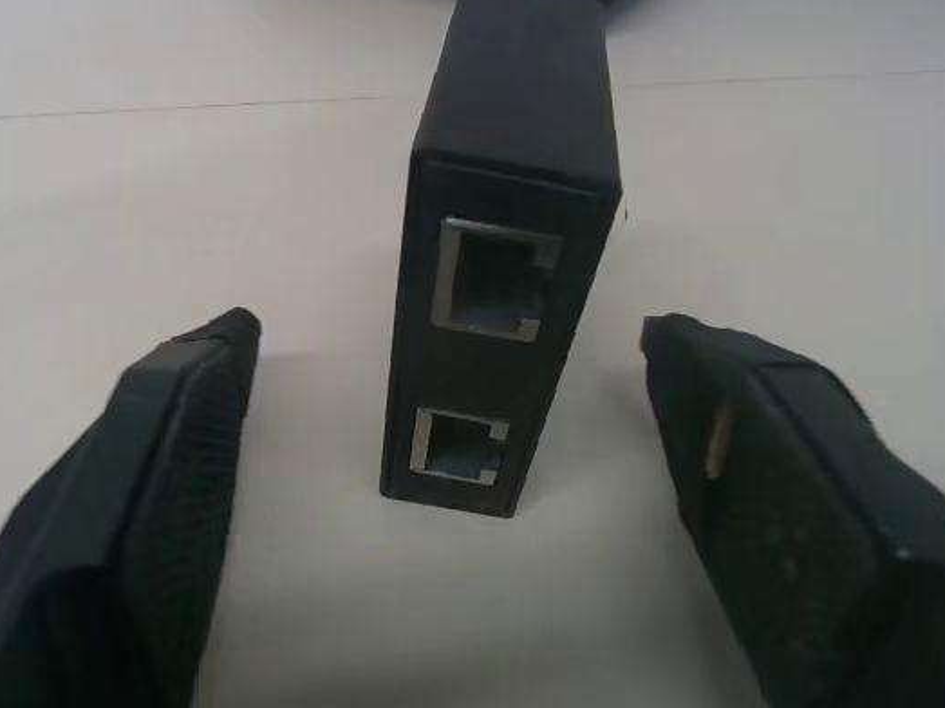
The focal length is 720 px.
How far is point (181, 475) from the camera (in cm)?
6.8
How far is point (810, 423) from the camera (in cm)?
6.5
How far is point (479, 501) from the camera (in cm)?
9.5
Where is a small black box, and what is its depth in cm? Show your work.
Location: (512, 194)
Edges: (404, 233), (595, 266)
Span in pixels = sqrt((595 - 404)^2 + (266 - 233)^2) = 194 px
Actual span: about 1.9 cm
Depth = focal length * actual span / span in pixels = 720 * 1.9 / 194 = 7.1 cm
